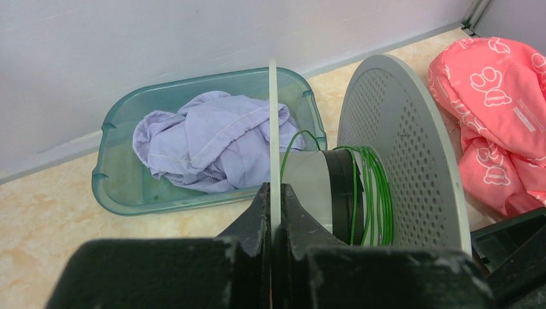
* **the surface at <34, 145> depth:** 53.1 cm.
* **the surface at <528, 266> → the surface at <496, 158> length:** 42.2 cm.
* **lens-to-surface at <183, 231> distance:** 45.6 cm.
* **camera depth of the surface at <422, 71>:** 60.7 cm.
